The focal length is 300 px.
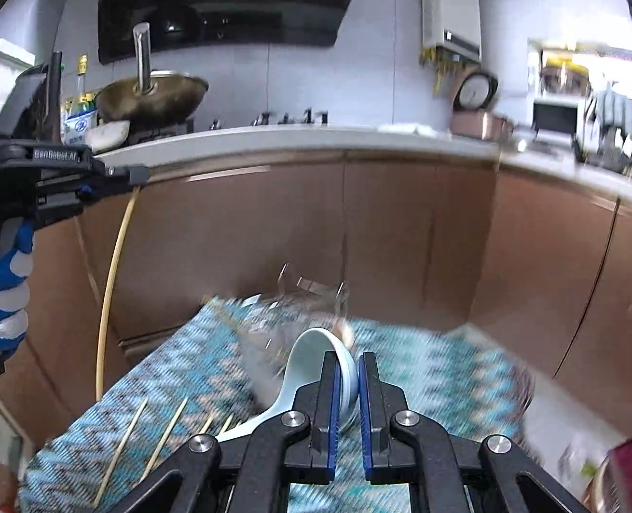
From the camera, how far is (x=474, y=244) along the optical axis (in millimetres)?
928

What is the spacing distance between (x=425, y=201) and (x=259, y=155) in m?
0.463

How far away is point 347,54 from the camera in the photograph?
1.061 meters

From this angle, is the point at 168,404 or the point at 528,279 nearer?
the point at 168,404

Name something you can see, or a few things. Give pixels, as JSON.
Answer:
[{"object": "pale blue ceramic spoon", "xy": [294, 365]}]

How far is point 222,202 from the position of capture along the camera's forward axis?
549 mm

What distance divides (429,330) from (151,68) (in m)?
1.406

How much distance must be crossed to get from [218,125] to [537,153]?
938 mm

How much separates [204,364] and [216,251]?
0.234 m

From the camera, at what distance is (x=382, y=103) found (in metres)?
1.211

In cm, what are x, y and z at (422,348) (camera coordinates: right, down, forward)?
(17.0, 14.6, 43.7)

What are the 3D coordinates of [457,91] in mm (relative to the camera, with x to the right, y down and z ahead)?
(669, -845, 1191)

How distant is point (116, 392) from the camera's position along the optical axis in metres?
0.356

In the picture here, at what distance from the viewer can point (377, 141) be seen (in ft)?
2.070

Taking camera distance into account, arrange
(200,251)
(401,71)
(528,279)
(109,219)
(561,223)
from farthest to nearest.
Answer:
(401,71)
(528,279)
(561,223)
(200,251)
(109,219)

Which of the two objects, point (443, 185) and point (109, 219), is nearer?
point (109, 219)

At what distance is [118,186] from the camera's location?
8.15 inches

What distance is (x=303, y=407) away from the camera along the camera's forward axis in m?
0.080
